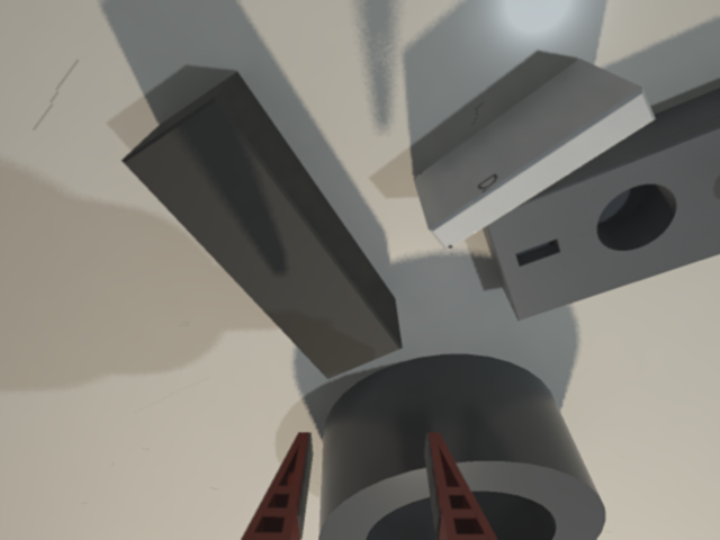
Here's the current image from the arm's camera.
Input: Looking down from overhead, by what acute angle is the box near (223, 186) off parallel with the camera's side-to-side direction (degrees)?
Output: 60 deg
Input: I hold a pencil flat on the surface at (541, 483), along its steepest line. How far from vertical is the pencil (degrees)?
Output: 90 deg
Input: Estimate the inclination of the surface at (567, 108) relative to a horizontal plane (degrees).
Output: 90 deg
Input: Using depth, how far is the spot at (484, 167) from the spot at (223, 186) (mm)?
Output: 66 mm
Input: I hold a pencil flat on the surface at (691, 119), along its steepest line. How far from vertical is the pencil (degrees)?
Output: 0 deg
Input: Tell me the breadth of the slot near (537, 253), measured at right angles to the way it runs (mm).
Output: 5 mm
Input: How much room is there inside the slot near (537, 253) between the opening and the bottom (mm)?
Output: 5 mm
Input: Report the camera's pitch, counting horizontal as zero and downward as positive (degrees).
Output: 54 deg
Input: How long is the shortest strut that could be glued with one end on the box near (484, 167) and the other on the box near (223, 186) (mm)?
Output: 27 mm
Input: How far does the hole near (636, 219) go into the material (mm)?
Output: 16 mm
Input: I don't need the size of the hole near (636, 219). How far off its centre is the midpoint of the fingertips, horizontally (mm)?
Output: 90 mm
